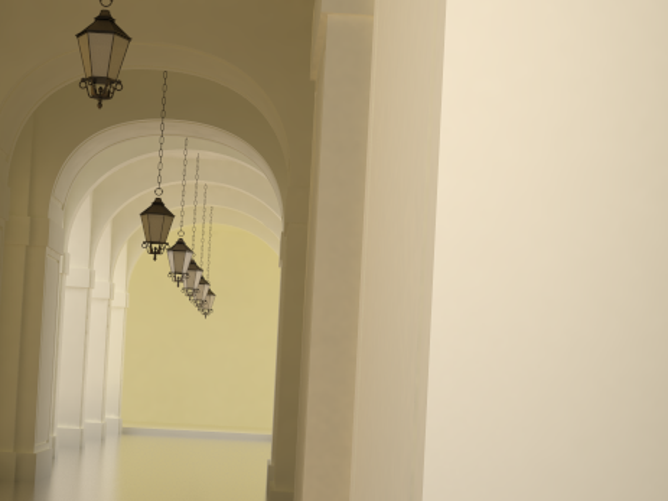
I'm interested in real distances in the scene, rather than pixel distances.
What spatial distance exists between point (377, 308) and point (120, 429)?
33.6m

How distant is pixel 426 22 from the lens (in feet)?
7.01

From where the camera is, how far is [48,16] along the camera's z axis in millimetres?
15020

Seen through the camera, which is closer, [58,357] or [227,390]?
[58,357]

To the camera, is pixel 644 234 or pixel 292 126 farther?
pixel 292 126

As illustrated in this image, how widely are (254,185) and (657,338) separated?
26923mm

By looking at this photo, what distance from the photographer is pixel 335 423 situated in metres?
6.29

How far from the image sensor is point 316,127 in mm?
7197

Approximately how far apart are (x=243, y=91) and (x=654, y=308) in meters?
14.6

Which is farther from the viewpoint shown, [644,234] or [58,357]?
[58,357]

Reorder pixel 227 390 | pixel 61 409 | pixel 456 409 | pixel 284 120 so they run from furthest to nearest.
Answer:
pixel 227 390 → pixel 61 409 → pixel 284 120 → pixel 456 409

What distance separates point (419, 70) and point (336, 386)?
13.9 feet

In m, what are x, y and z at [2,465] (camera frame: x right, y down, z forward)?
(-4.98, 3.23, 18.71)

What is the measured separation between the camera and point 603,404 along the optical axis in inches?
72.7

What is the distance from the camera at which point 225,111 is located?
19.6 m

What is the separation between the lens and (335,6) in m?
6.47

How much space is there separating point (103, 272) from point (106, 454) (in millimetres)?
7099

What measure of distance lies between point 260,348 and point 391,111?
38.9 meters

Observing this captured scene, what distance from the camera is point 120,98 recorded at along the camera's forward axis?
64.0 feet

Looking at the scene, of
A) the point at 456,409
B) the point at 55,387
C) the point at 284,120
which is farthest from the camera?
the point at 55,387

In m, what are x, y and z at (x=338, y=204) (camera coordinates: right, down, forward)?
(0.02, -0.23, 6.40)

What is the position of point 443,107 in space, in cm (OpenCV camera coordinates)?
(16, -21, 188)

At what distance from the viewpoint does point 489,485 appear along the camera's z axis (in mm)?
1824
